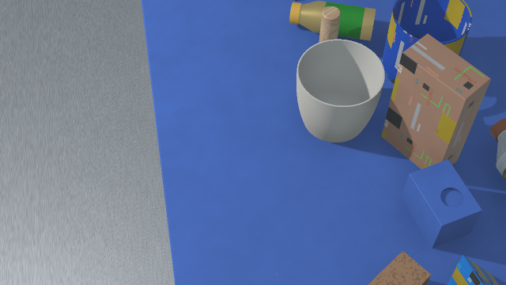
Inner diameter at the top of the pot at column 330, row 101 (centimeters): 10
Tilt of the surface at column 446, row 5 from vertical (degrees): 0
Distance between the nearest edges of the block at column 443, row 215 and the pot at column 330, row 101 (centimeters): 9
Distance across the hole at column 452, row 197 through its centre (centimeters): 3
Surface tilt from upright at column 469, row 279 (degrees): 0
